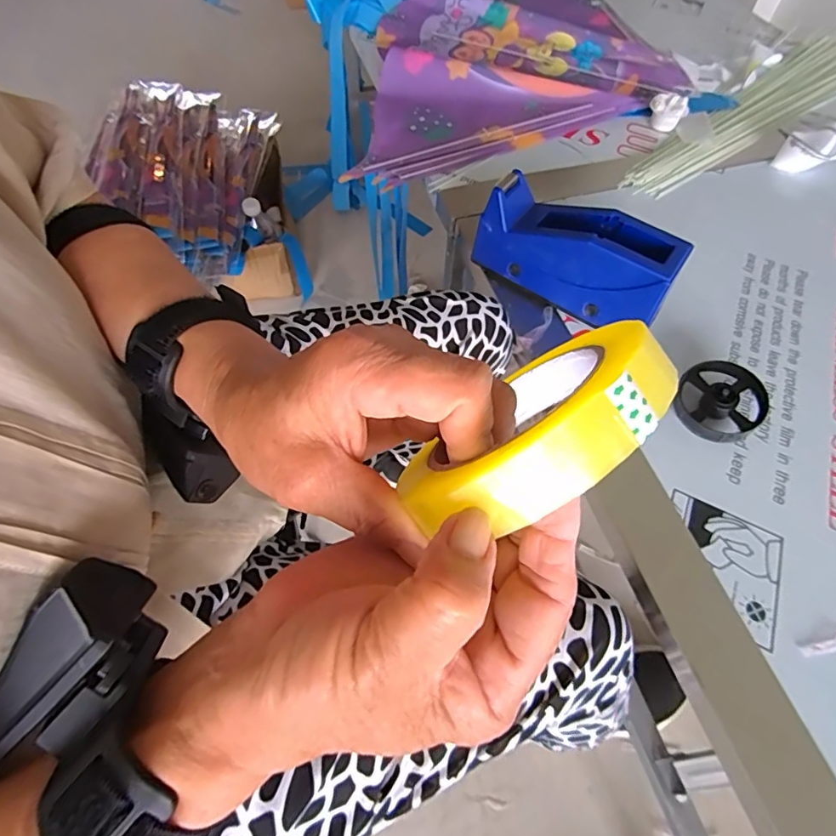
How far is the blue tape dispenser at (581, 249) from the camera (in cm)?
52.4
